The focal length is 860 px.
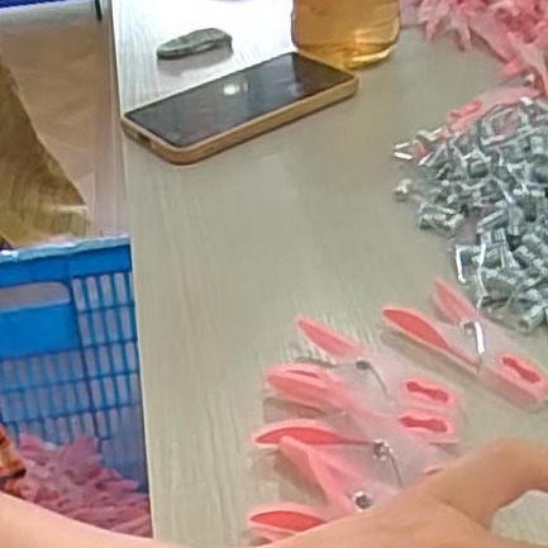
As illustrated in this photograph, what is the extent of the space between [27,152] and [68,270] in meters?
0.477

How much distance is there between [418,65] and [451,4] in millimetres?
85

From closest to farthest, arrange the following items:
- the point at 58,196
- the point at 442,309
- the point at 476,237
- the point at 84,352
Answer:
the point at 442,309 → the point at 476,237 → the point at 84,352 → the point at 58,196

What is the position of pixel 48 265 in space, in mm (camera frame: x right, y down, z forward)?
(-279, -11, 1057)

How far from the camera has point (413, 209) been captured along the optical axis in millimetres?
482

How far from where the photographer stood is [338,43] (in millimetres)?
662

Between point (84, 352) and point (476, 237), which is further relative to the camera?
point (84, 352)

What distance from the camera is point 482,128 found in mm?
517

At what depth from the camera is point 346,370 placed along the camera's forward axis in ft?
1.194

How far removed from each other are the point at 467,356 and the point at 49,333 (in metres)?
0.823

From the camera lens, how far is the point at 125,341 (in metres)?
1.145

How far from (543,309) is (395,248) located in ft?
0.313

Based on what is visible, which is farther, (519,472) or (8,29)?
(8,29)

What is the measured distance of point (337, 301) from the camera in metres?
0.473

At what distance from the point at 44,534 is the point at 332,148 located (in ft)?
1.172

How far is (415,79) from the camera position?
0.636m

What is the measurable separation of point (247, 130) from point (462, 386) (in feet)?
0.814

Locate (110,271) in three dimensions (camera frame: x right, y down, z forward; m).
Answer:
(-0.205, -0.003, 1.075)

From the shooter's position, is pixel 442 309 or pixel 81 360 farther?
pixel 81 360

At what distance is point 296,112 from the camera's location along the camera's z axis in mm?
571

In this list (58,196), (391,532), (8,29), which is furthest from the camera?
(8,29)

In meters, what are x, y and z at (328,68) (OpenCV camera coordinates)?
(0.039, -0.147, 0.614)

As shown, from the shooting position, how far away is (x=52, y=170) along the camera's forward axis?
5.086 feet
